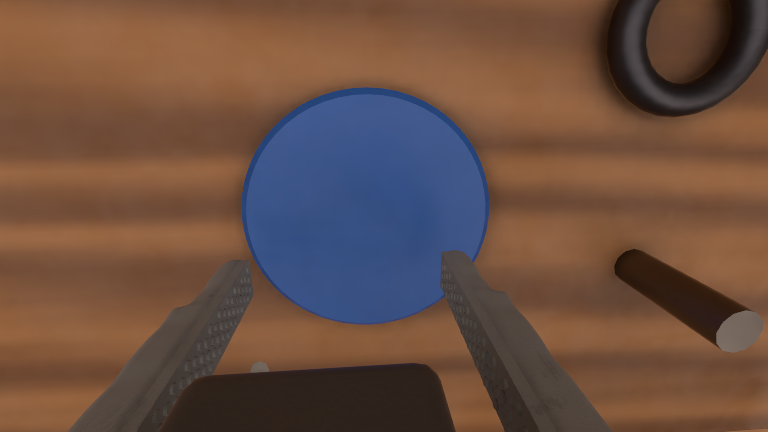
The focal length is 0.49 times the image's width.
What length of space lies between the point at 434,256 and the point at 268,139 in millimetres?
100

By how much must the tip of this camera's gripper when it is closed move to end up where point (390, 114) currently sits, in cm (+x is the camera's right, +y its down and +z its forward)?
(1.9, -7.1, 1.0)

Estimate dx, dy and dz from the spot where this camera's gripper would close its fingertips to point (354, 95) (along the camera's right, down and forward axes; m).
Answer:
(0.002, -0.079, 0.006)

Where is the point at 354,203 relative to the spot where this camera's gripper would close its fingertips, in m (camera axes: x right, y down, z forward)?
(0.001, -0.031, 0.021)

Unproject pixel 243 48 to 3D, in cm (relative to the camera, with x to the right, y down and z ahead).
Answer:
(-6.3, -7.5, 17.2)

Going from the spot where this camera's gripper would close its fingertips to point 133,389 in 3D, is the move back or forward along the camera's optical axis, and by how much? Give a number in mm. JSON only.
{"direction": "back", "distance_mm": 78}

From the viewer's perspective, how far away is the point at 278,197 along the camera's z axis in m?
0.184

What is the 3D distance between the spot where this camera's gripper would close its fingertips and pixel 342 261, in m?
0.030

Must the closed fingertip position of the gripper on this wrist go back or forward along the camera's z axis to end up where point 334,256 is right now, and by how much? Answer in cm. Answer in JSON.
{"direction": "forward", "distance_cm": 2.9}

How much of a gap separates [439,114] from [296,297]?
0.117 m

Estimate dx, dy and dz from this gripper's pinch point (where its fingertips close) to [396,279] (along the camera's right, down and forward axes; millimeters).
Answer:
(22, 9, 35)

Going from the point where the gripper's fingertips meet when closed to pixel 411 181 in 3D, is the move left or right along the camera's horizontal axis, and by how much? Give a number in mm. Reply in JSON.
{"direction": "right", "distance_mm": 29}

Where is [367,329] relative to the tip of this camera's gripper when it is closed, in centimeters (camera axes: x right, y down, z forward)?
(0.6, 4.0, 5.3)

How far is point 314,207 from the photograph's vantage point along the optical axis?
18.7 cm

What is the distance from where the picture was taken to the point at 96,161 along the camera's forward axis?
182 mm

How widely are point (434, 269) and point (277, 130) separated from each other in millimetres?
104

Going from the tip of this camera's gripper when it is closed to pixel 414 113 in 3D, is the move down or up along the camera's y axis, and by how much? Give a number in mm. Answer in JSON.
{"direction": "up", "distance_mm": 72}

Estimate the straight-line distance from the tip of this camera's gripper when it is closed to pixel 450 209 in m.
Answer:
0.062

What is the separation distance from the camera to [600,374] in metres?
0.241

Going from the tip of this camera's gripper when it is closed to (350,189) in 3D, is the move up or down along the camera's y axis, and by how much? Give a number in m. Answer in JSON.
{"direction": "up", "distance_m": 0.037}
